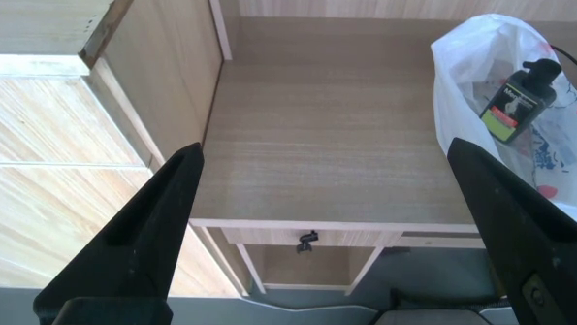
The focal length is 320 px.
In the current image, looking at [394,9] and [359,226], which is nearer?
[359,226]

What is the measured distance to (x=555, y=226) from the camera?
85 millimetres

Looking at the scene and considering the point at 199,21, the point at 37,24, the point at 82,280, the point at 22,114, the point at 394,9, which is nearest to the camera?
the point at 82,280

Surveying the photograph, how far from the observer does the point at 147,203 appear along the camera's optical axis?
9.7 centimetres

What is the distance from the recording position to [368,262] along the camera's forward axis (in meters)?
0.720

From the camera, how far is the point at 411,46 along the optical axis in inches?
25.76

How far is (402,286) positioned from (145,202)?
1.148 m

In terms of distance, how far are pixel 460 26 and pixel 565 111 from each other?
20.3 cm

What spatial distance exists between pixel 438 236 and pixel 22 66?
22.56 inches

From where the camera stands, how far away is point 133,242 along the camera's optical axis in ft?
0.288

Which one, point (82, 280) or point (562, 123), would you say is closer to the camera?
point (82, 280)

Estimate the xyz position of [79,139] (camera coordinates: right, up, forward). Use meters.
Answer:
(-0.206, 0.023, 0.320)

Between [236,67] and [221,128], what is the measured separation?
14.8 cm

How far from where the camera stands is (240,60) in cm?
62.3

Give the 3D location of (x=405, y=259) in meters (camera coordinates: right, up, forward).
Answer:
(0.413, -0.343, 1.133)

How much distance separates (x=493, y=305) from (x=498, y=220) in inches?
47.80

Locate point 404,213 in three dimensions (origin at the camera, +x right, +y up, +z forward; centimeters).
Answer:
(16.1, -7.2, 44.7)

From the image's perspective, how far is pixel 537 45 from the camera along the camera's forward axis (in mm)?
494

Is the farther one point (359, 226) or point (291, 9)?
point (291, 9)

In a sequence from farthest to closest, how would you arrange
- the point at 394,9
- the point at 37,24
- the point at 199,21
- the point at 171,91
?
1. the point at 394,9
2. the point at 199,21
3. the point at 171,91
4. the point at 37,24

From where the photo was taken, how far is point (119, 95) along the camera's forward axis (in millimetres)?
294

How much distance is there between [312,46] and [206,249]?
44.5cm

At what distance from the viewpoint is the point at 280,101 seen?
0.565 metres
